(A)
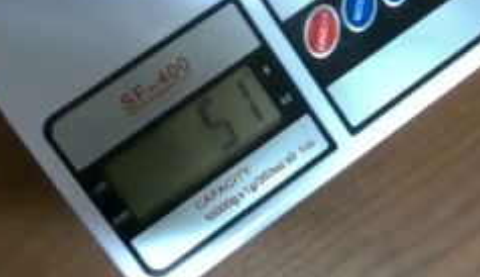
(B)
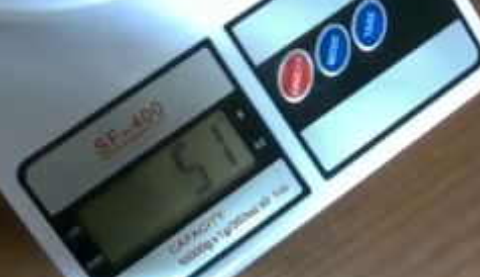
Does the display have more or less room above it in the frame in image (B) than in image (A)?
more
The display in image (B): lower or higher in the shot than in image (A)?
lower
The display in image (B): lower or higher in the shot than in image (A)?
lower
